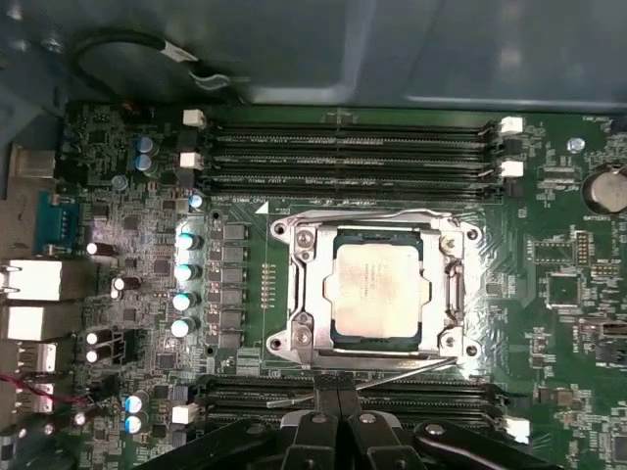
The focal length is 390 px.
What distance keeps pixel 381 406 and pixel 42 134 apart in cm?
20.6

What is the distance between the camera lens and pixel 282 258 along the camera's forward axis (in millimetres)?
190

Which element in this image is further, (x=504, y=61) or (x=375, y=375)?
(x=375, y=375)

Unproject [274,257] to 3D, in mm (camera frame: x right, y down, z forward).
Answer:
(-18, 9, 191)

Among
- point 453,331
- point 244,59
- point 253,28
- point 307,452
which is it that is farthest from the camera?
point 453,331

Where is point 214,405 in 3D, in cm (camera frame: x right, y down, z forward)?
(-4.6, 7.8, 18.2)

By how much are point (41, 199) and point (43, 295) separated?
50mm

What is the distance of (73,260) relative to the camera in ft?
0.565

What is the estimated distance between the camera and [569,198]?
0.626ft

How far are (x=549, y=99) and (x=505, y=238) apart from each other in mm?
69

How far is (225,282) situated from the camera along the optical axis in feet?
0.611

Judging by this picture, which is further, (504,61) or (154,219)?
(154,219)

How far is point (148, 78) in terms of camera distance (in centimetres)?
17.3

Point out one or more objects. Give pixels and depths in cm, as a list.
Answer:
- cpu (378, 290): 18.1 cm
- green motherboard (568, 245): 18.9 cm
- metal-framed socket (293, 284): 18.6 cm

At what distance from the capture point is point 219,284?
0.620 feet

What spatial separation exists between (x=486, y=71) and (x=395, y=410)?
0.156 metres

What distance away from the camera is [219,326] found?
187mm

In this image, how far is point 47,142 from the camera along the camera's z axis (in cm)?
18.6
